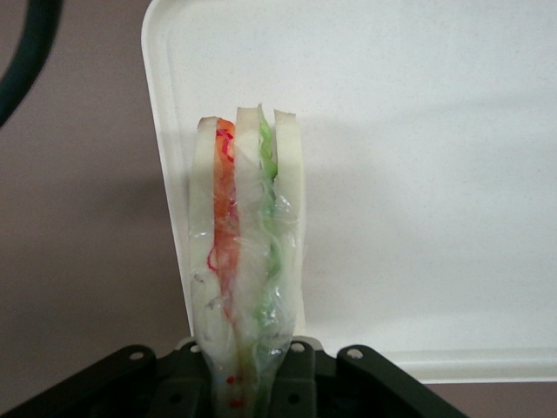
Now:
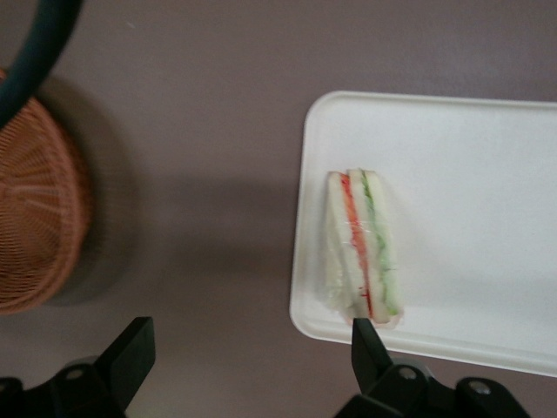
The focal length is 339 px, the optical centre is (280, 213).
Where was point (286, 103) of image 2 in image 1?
[109, 18]
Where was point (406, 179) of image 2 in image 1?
[327, 116]
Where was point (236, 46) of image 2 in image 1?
out of view
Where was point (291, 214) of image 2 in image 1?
[162, 205]
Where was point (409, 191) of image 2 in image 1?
[336, 134]
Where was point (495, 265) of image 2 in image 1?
[488, 229]
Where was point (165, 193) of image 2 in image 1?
out of view
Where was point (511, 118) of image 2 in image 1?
out of view
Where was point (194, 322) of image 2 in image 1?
hidden
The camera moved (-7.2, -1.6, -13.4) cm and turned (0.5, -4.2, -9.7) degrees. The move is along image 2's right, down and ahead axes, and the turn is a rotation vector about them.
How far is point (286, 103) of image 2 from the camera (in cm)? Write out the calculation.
Match in image 1: (109, 18)
Lens distortion: small
Without the rotation = (109, 18) rotated by (-0.5, 4.2, 9.7) degrees = (173, 5)
Shift in x = 173 - 286 = -113 px
Pixels from centre = 173 - 280 = -107 px
Depth = (focal length · move right - pixels from centre · move ahead) / shift = (339 · (-7.2) - (-107) · (-13.4)) / (-113) = (-2440.8 - 1433.8) / (-113) = -3874.6 / (-113) = 34.3 cm
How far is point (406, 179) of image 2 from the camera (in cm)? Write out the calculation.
Match in image 1: (327, 116)
Lens distortion: small
Without the rotation = (327, 116) rotated by (-0.5, 4.2, 9.7) degrees = (368, 129)
Shift in y = 129 - 179 = -50 px
Pixels from centre = 129 - 213 = -84 px
Depth = (focal length · move down - pixels from centre · move ahead) / shift = (339 · (-1.6) - (-84) · (-13.4)) / (-50) = (-542.4 - 1125.6) / (-50) = -1668 / (-50) = 33.4 cm
